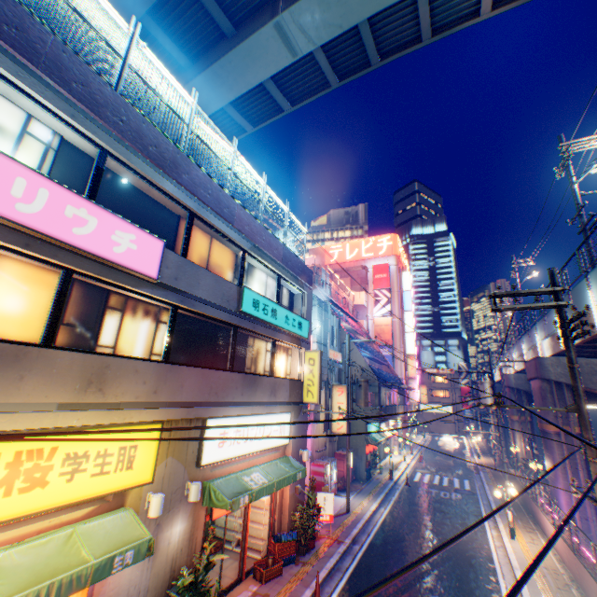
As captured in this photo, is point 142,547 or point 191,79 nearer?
point 142,547

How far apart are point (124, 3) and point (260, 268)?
13979 millimetres

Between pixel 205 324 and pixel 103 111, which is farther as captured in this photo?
pixel 205 324

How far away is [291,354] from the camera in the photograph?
600 inches

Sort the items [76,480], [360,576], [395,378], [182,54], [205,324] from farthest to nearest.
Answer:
[395,378] > [182,54] > [360,576] > [205,324] > [76,480]

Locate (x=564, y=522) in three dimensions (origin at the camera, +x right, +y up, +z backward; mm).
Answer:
(2586, -2178, -2898)

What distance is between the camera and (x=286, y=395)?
43.3ft

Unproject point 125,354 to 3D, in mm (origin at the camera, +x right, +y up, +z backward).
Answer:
(-4309, -1405, -7434)

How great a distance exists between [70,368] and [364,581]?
484 inches

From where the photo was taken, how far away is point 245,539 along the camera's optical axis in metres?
10.6

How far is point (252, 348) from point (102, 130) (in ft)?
27.6

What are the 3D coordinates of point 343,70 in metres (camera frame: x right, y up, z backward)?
(2.73, 13.75, -18.00)

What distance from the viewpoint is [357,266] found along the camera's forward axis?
49812 mm

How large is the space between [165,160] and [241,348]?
22.4 feet

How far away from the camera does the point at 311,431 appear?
19250 mm

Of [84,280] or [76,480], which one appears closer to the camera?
[76,480]

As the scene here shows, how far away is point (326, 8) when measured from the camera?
45.0ft

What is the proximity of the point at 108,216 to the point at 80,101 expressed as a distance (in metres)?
2.47

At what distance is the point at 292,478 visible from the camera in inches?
455

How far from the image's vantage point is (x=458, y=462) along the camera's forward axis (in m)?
32.7

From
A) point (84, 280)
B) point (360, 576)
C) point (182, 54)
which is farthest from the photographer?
point (182, 54)

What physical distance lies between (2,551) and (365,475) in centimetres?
2302

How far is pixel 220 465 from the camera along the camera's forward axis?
993 cm
